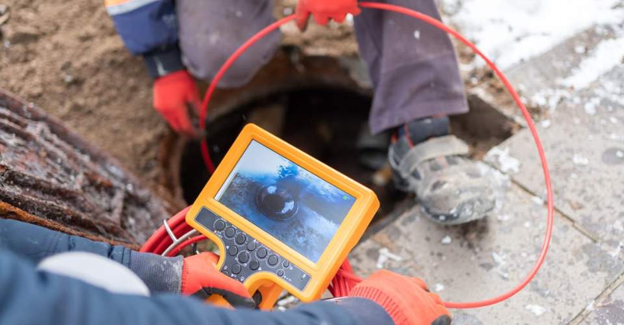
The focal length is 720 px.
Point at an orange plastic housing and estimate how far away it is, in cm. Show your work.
Pixel: (272, 242)
Endpoints: (216, 171), (343, 259)
Span in pixels = √((343 − 216)² + (259 − 171)²) = 155 px
Physical span ≈ 20.6 cm
Depth = focal length × physical span / span in pixels = 720 × 20.6 / 155 = 95.7 cm
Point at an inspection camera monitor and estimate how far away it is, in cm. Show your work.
Pixel: (281, 216)
Endpoints: (212, 176), (346, 257)
Span in pixels = √((346 − 212)² + (257 − 176)²) = 157 px
Physical span ≈ 21.1 cm
Depth = focal length × physical span / span in pixels = 720 × 21.1 / 157 = 96.8 cm
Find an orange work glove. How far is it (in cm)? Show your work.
Pixel: (212, 281)
Endpoints: (182, 264), (255, 305)
Span in pixels = √((255 − 182)² + (305 − 264)²) = 84 px
Physical span ≈ 10.7 cm
Depth = focal length × physical span / span in pixels = 720 × 10.7 / 84 = 91.7 cm
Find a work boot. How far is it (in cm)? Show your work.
Pixel: (441, 172)
Endpoints: (398, 129), (484, 215)
Span in pixels = √((484 − 398)² + (215 − 129)²) = 122 px
Physical span ≈ 20.1 cm
Depth = focal length × physical span / span in pixels = 720 × 20.1 / 122 = 118.6 cm
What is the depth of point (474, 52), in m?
1.450
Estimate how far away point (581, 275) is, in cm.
109.3
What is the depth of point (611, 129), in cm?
125.4
